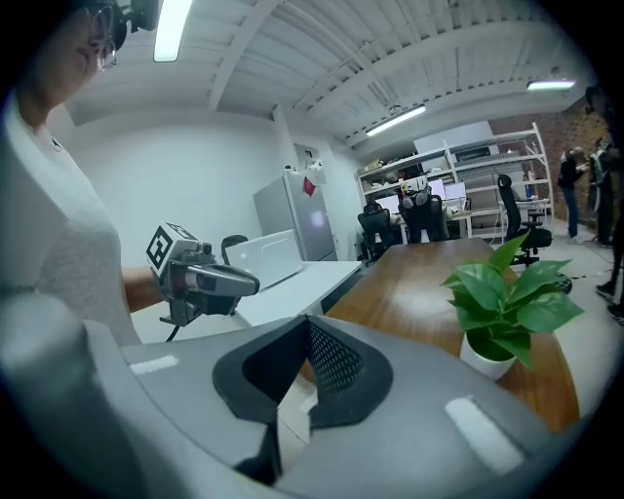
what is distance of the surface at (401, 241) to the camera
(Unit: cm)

243.0 cm

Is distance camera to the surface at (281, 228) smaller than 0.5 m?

nope

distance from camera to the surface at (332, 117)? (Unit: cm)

228.5 cm

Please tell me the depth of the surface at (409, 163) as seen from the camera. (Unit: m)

2.485 m

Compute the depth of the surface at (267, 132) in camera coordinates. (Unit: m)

1.782 m

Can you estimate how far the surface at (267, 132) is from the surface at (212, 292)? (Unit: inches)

94.5 in

